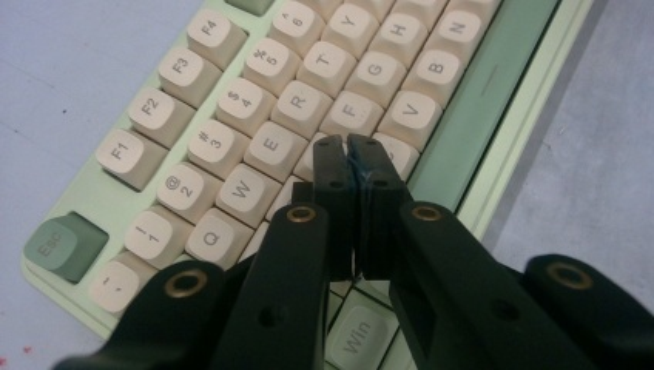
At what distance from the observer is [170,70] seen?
0.12 meters

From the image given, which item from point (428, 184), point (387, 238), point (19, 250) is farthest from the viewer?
point (19, 250)

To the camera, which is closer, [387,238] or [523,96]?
[387,238]

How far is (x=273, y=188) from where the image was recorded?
0.12 meters

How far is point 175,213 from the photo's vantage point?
117 millimetres

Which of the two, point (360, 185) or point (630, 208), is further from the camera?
point (630, 208)

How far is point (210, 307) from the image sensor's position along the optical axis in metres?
0.06

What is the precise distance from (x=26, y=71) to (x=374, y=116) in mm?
205

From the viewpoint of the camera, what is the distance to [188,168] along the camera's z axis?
115 millimetres

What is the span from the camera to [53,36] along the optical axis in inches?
7.67

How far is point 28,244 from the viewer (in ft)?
0.36

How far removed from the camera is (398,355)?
10.1 cm

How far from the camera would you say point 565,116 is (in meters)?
0.14

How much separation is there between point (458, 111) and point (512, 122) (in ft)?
0.07

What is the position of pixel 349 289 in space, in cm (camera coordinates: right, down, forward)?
(0.8, 3.3, 10.6)

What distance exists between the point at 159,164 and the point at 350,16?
3.60 inches

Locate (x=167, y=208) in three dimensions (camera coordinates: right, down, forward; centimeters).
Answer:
(-5.6, 0.9, 11.8)

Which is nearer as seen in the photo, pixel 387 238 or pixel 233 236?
pixel 387 238

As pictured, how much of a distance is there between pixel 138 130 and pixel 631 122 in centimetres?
19.2

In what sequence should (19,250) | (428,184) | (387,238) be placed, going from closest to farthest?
1. (387,238)
2. (428,184)
3. (19,250)

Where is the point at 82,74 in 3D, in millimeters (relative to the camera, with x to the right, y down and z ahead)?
(-134, -61, 183)

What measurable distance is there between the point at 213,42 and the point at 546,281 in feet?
0.42

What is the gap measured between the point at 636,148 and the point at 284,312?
0.494 ft
